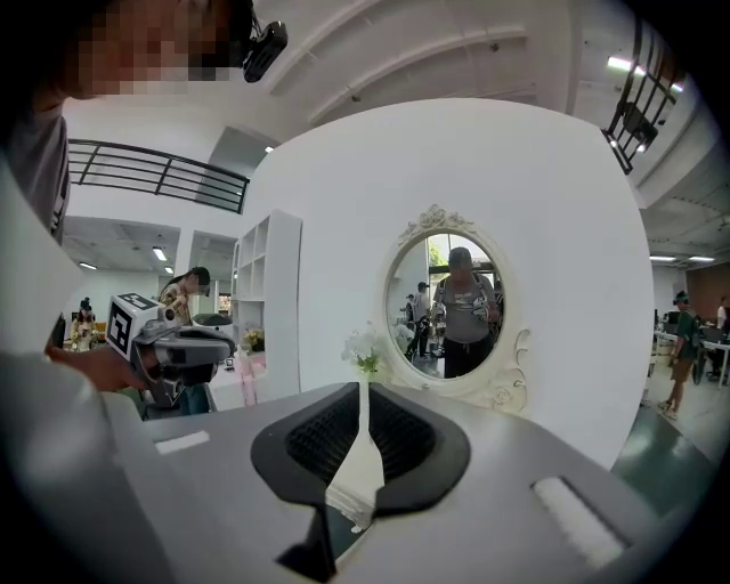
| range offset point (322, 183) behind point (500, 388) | 0.67 meters |
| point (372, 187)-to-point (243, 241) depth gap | 0.64 meters |
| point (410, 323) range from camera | 0.69 meters |
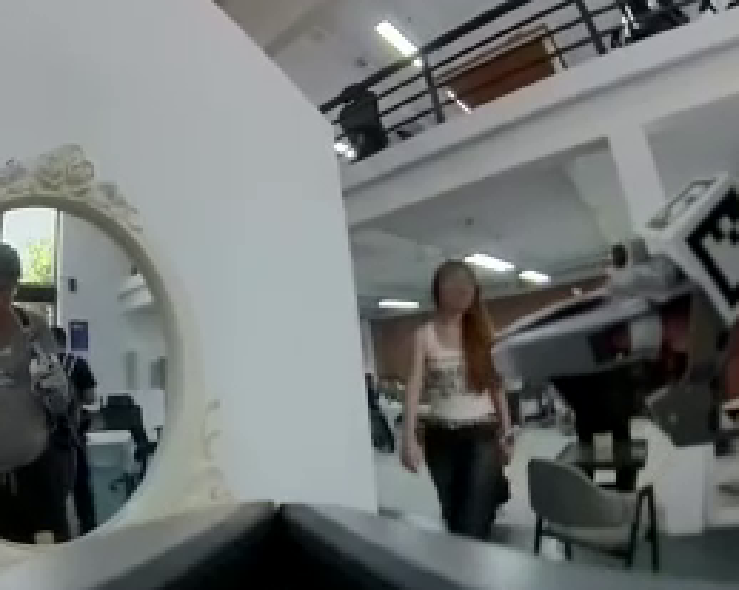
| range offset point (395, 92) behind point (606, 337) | 3.50 meters |
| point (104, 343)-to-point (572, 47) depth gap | 2.25 meters |
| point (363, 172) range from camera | 3.59 meters |
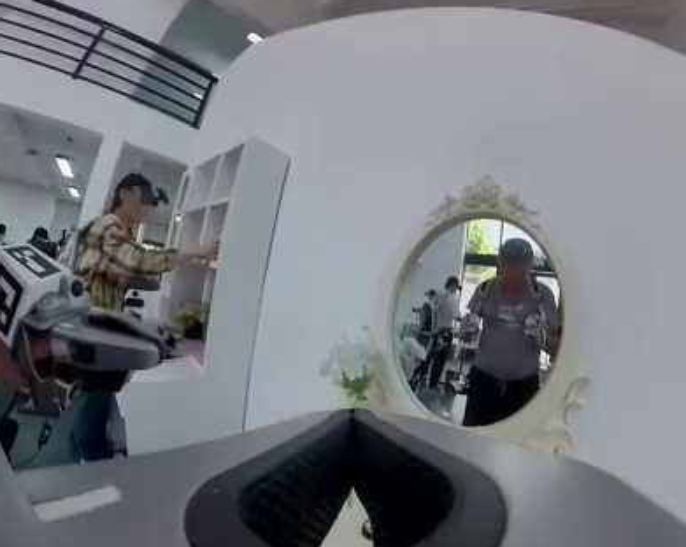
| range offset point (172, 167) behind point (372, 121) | 1.85 meters |
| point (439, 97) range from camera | 0.79 meters |
